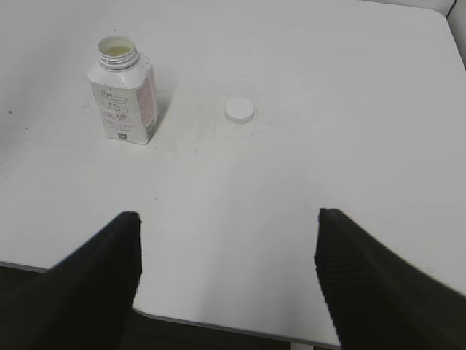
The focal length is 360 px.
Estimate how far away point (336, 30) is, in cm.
59.3
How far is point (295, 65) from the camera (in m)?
0.537
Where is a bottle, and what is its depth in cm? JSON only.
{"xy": [121, 80], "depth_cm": 35.8}
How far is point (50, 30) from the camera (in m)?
0.555
